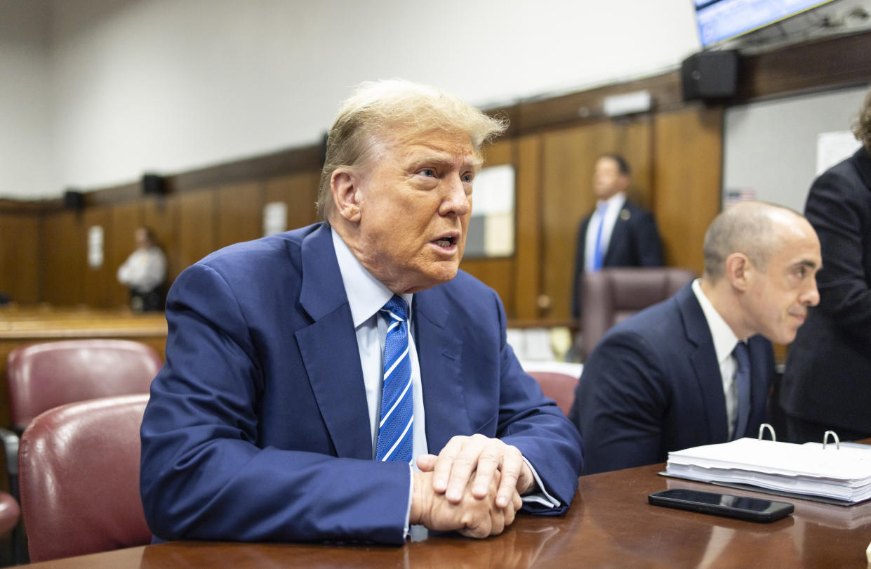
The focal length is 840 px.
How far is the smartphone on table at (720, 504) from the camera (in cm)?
115.4
